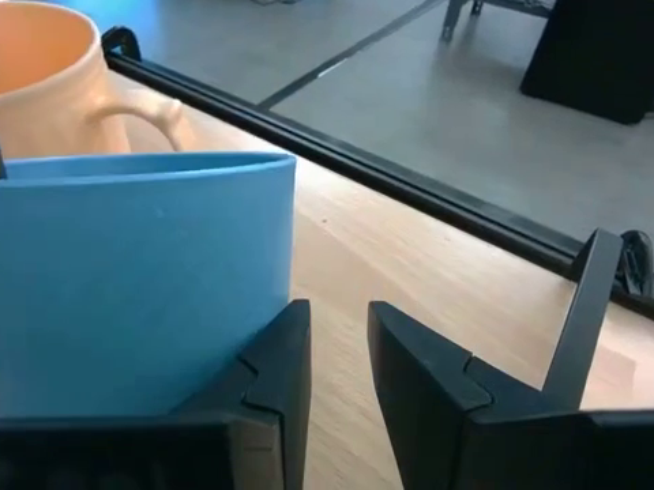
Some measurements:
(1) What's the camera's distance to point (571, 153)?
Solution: 2.03 m
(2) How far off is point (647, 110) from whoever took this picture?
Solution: 2.10 m
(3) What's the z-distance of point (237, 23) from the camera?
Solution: 2.82 m
